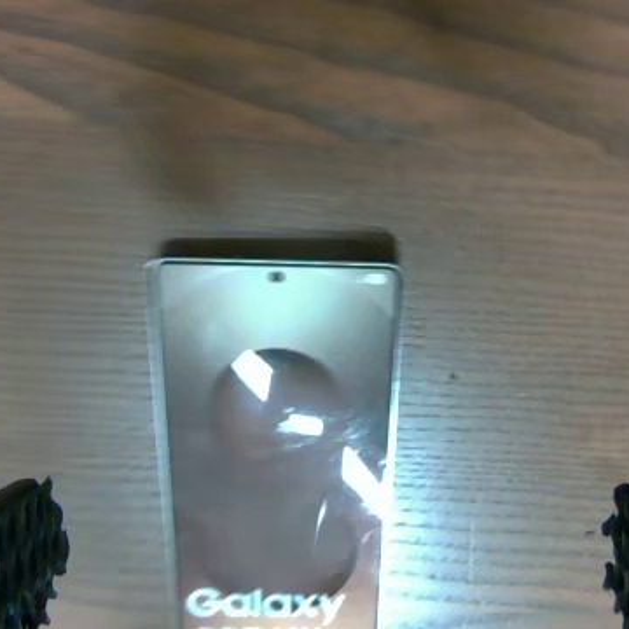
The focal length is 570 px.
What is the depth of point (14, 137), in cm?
16.5
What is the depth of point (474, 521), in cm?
21.7
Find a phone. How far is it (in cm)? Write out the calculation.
Position in the image: (269, 329)
Endpoints: (159, 442), (393, 442)
Size in the image = 393 - 159 = 234 px
Real size ≈ 8.1 cm
Depth = focal length · real size / size in the image = 570 · 8.1 / 234 = 19.7 cm
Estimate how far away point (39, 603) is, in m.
0.090
